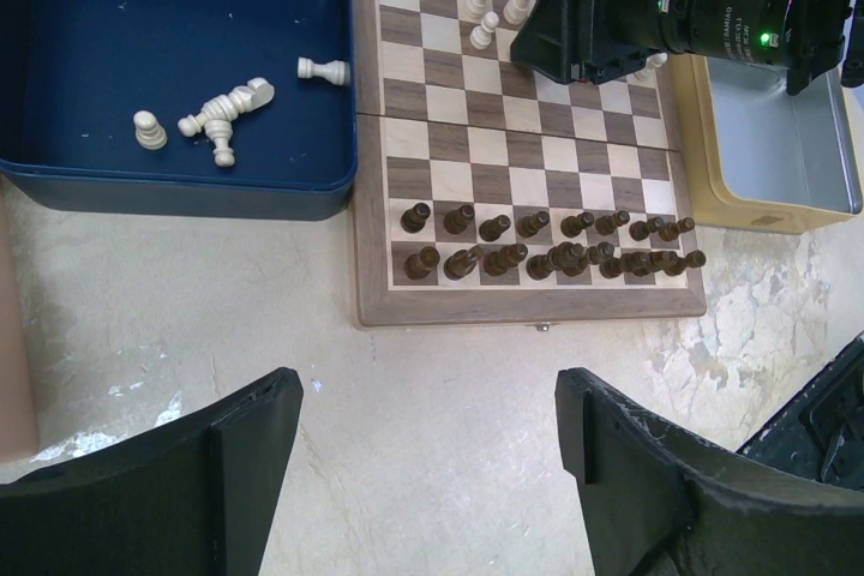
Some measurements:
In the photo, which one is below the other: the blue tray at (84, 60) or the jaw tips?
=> the jaw tips
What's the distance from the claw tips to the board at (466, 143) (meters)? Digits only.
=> 0.26
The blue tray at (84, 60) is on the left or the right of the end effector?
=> left
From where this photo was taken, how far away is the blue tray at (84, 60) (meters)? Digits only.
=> 0.31
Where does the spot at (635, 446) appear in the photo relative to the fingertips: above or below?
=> below
